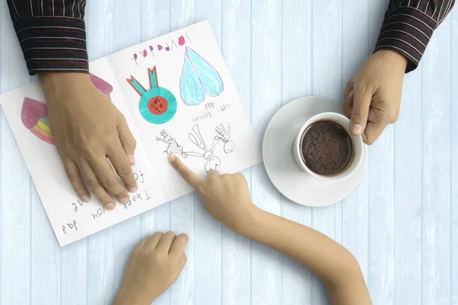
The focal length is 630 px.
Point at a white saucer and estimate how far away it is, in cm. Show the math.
Position in the image: (287, 163)
Endpoints: (285, 104), (319, 206)
Size in pixels = sqrt((319 - 285)^2 + (206 - 104)^2) = 108 px
Real size ≈ 15.5 cm
Distance from the camera = focal length * real size / size in pixels = 630 * 15.5 / 108 = 90.4 cm
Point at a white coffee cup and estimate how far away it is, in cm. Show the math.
Position in the image: (355, 145)
Endpoints: (301, 128), (359, 166)
Size in pixels = sqrt((359 - 301)^2 + (166 - 128)^2) = 69 px
Real size ≈ 9.5 cm
Distance from the camera = focal length * real size / size in pixels = 630 * 9.5 / 69 = 86.7 cm
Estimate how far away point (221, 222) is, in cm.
90.4
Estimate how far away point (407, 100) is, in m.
0.958
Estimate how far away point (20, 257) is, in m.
0.892
